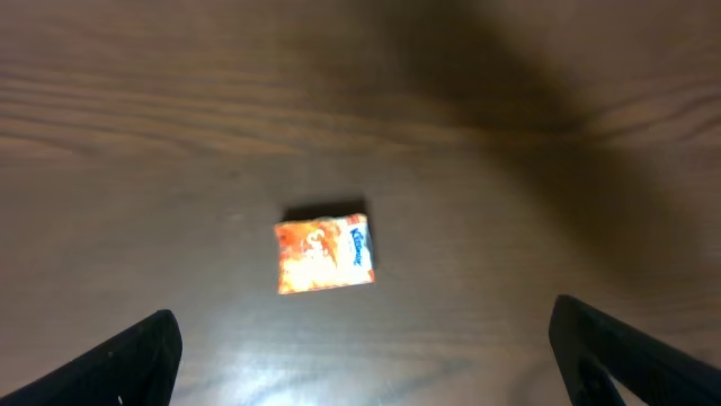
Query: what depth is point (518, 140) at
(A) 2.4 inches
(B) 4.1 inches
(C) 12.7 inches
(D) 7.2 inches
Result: C
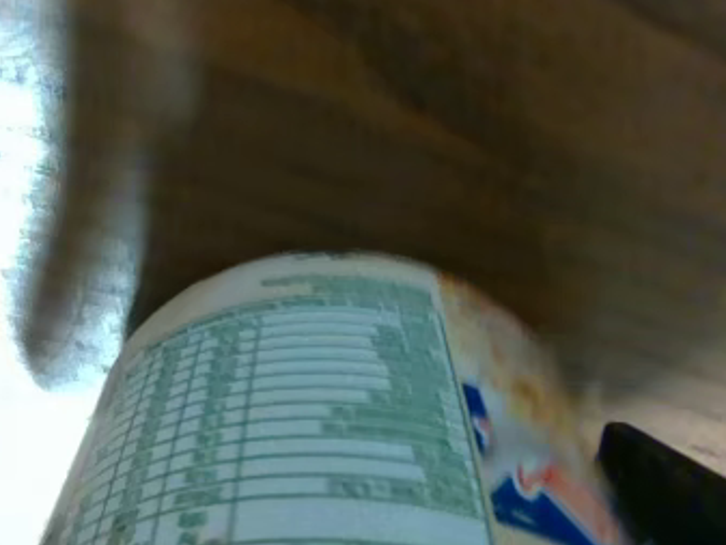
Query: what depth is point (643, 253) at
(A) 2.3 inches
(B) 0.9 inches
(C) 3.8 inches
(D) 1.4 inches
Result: C
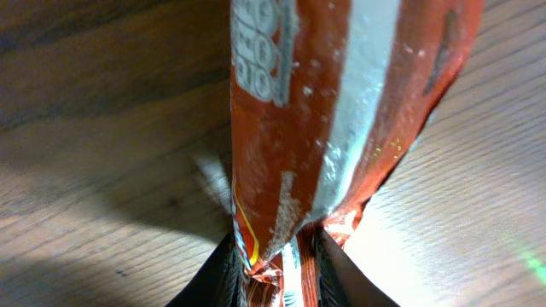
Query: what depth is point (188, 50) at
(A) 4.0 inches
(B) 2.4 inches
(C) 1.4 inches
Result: B
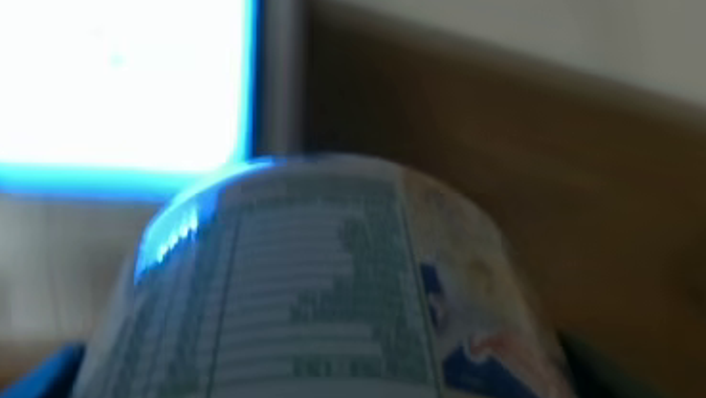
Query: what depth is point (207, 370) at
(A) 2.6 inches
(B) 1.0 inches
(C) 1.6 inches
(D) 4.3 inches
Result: A
